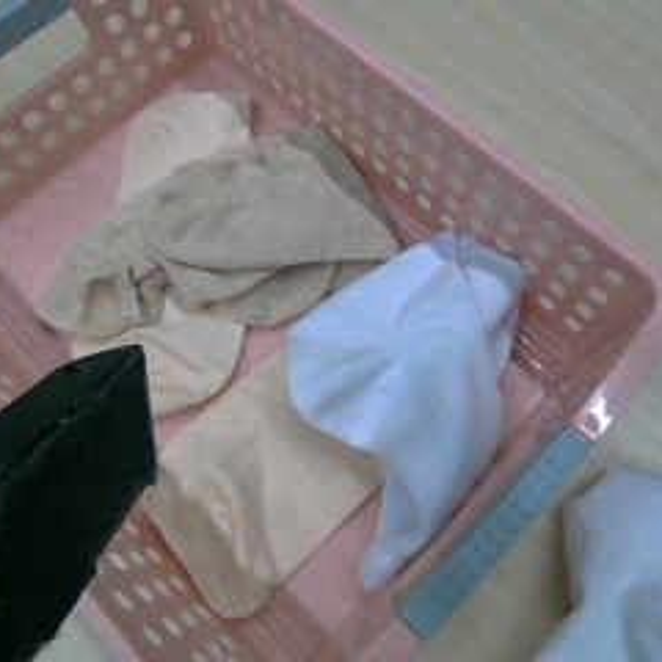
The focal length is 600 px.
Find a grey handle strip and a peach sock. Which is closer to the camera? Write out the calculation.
Grey handle strip: pixel (495, 533), depth ≈ 18.1 cm
Peach sock: pixel (263, 484), depth ≈ 26.1 cm
Depths: 18.1 < 26.1
Closer to the camera: grey handle strip
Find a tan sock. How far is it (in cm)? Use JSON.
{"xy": [219, 233], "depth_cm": 28.1}
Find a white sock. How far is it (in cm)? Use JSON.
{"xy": [412, 373], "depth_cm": 24.3}
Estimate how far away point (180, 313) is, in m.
0.290
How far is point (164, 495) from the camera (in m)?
0.255
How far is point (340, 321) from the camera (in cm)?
25.9
